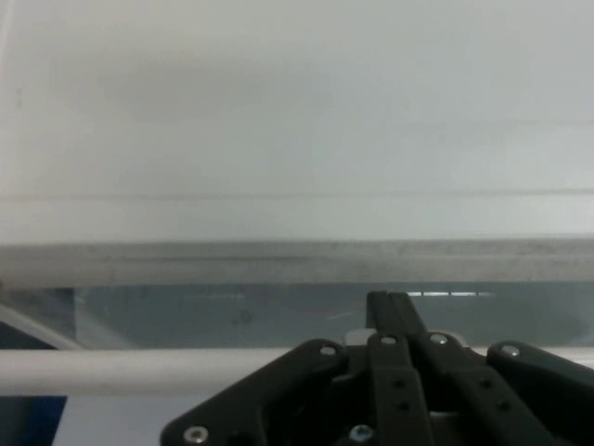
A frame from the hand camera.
Checking: how far is the spot at (237, 424) from my camera right now? A rough figure will do. Answer in a sentence.

I'd say 102 mm.

Work out how far the spot at (389, 397) is from the camera's viewpoint. A rough figure will do. Tell me briefly.

Estimated at 107 mm.

Distance from the spot at (412, 407) to the spot at (245, 398)? A rough figure will do. Answer in a sentence.

They're about 32 mm apart.

Taking 200 mm as the threshold, is the spot at (492, 377) beyond it from the camera? Write 1 for yes and 0 for no.

0

Please identify which of the spot at (412, 407) and the spot at (337, 375) is nearest the camera. Answer in a sentence.

The spot at (412, 407) is the nearer one.

Could you check which is nearer to the camera, the spot at (245, 398) or the spot at (357, 362)? Answer in a sentence.

That's the spot at (245, 398).

